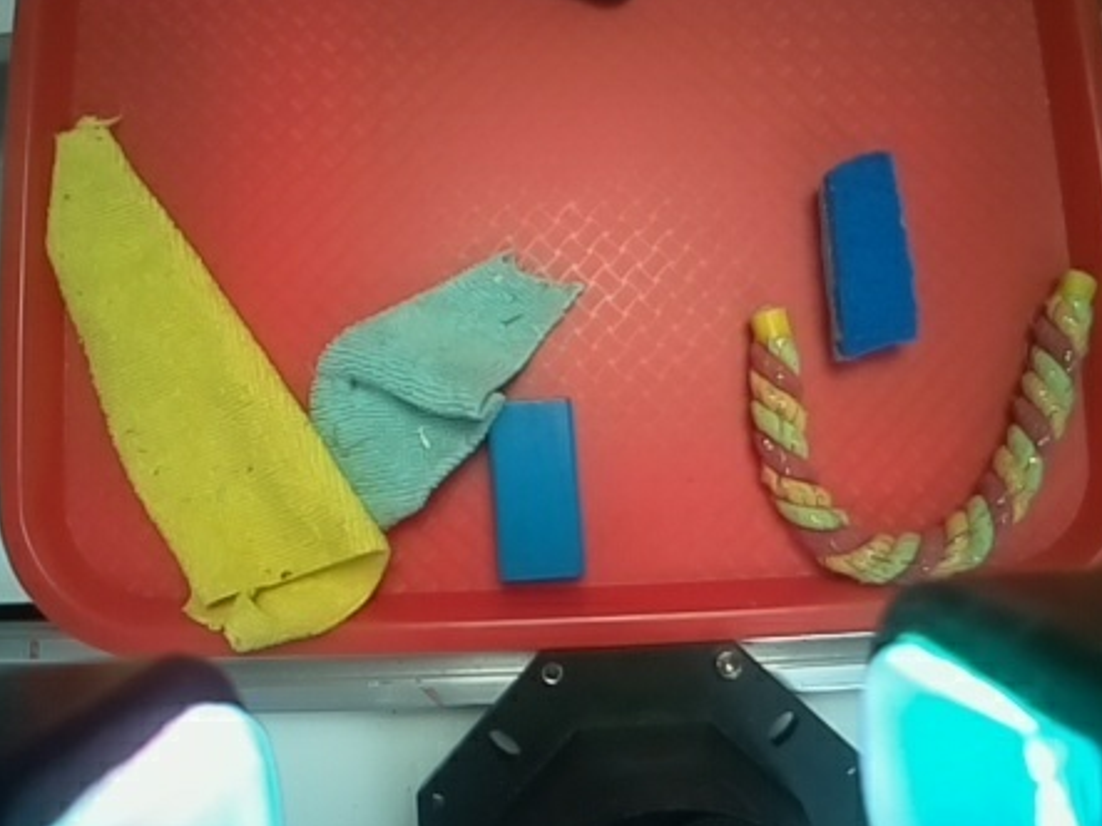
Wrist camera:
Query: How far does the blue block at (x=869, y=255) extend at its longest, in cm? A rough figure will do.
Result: Tip to tip, the blue block at (x=869, y=255) measures about 7 centimeters.
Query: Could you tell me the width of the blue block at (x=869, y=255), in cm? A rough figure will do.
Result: The blue block at (x=869, y=255) measures 3 centimeters across.
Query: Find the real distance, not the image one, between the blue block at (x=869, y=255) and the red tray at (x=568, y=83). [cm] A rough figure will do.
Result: Between the blue block at (x=869, y=255) and the red tray at (x=568, y=83), the distance is 13 centimeters.
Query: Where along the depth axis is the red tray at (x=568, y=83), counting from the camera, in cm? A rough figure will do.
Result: The red tray at (x=568, y=83) is at a depth of 31 centimeters.
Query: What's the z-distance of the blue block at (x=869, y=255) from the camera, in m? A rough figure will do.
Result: The range from the camera to the blue block at (x=869, y=255) is 0.29 meters.
